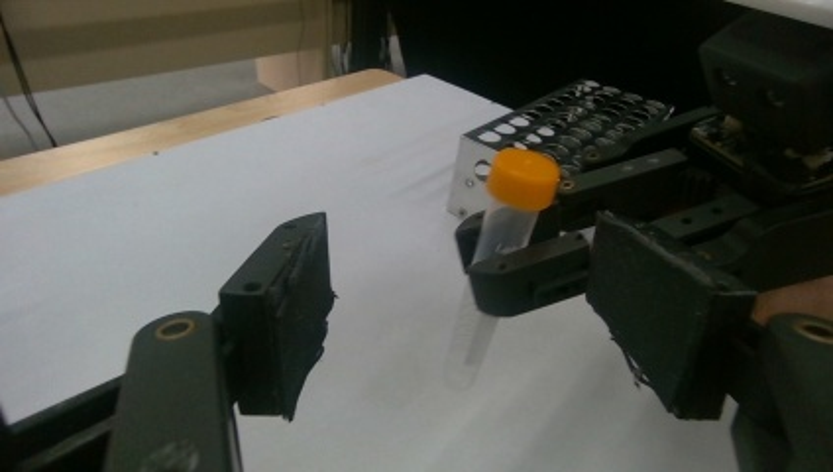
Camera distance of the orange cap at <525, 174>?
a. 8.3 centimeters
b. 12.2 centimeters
b
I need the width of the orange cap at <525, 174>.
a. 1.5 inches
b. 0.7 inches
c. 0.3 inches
b
